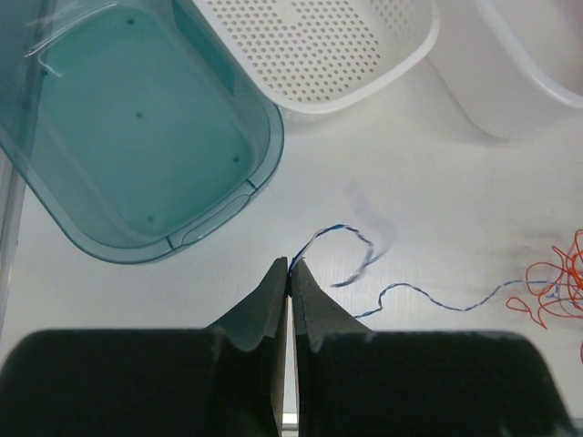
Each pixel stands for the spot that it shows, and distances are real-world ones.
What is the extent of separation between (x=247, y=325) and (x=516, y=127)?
0.469m

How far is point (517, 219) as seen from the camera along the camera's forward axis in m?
0.461

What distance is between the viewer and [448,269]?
17.61 inches

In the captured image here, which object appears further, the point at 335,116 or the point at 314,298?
the point at 335,116

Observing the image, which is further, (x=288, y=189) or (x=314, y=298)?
(x=288, y=189)

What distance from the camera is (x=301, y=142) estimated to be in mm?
464

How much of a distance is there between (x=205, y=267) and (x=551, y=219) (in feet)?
1.508

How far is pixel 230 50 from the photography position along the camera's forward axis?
0.383m

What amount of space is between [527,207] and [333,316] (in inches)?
19.56

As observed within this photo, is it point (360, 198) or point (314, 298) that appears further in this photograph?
point (360, 198)

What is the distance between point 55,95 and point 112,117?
8.0 cm

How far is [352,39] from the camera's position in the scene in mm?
484

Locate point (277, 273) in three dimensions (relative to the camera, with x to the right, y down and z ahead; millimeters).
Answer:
(-1, 17, 129)

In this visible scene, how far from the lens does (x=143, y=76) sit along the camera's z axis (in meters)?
0.469

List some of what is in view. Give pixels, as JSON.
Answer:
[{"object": "blue strand", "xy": [428, 295]}]

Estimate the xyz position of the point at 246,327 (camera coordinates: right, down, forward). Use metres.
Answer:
(-0.007, 0.022, 0.078)

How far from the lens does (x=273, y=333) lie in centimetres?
7.6

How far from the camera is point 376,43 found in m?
0.488
